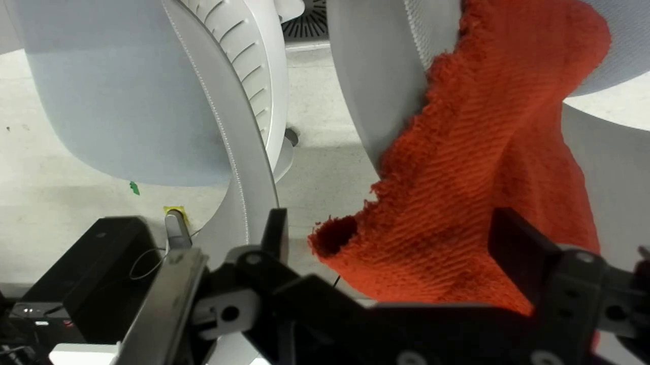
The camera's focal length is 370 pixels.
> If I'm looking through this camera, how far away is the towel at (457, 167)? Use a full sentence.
The range from the camera to the towel at (457, 167) is 7.2 inches.
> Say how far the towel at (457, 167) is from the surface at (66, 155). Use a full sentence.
In the real scene, the towel at (457, 167) and the surface at (66, 155) are separated by 58.7 inches, point to point.
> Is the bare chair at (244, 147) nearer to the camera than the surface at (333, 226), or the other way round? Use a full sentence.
Looking at the surface at (333, 226) and the bare chair at (244, 147), the camera sits closer to the surface at (333, 226).
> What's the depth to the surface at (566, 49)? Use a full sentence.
The z-distance from the camera to the surface at (566, 49) is 9.5 inches.
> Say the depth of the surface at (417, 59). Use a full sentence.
The estimated depth of the surface at (417, 59) from the camera is 6.8 inches.
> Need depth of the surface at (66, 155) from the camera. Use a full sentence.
The surface at (66, 155) appears at a camera distance of 51.7 inches.
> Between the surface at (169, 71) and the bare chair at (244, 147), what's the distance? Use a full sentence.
A string stretched from the surface at (169, 71) to the bare chair at (244, 147) would measure 20.2 inches.
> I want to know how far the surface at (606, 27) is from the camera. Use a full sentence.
The surface at (606, 27) has a depth from the camera of 10.7 inches.
